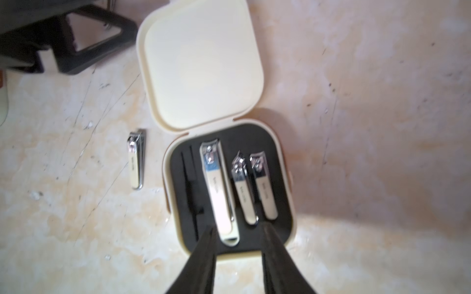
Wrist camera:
Q: Before approaching the lid, how far must I move horizontally and vertically to be lined up?
A: 3.4 centimeters left / 8.2 centimeters up
Q: Seen from my wrist camera, is the silver metal nail clipper near (257,157) above or below my line, and how far?
A: 1.6 centimeters up
Q: What's the forward offset of the silver metal nail clipper near (257,157) from the fingertips along the tool axis?
A: about 5.9 centimeters
Q: How far are the tips of the gripper jaws from the black inner tray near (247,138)?
A: about 7.3 centimeters
Q: how far in front of the tool tip is the lid, along the approach
A: about 10.6 centimeters
Q: My fingers vs the silver metal nail clipper near (257,157): how far apart, left to right?
A: 1.8 centimeters right
